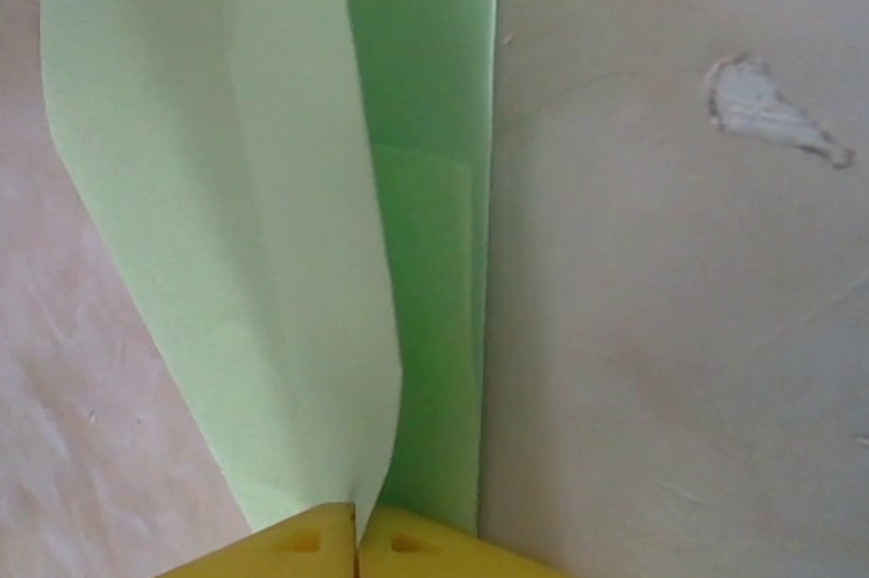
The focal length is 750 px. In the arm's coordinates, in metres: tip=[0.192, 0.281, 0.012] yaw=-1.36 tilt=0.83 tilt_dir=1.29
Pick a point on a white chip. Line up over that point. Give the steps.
White chip: pixel (767, 111)
Going straight down, the gripper lands at: (371, 534)
Error right in the image ≈ 0.043 m
Error up in the image ≈ 0.050 m
Image right, in the arm's axes = (cos(yaw), sin(yaw)) = (cos(-1.36), sin(-1.36)) = (0.209, -0.978)
Image up, in the arm's axes = (-sin(yaw), cos(yaw)) = (0.978, 0.209)
Move = error right · image right + error up · image up = 0.043 · (0.209, -0.978) + 0.050 · (0.978, 0.209) = (0.058, -0.032) m
New position = tip + move = (0.192, 0.281) + (0.058, -0.032) = (0.250, 0.249) m
Length of the move = √(0.058² + (-0.032)²) = 0.066 m
Lined up before moving (within 0.02 m)? 0.066 ≥ 0.02, so no
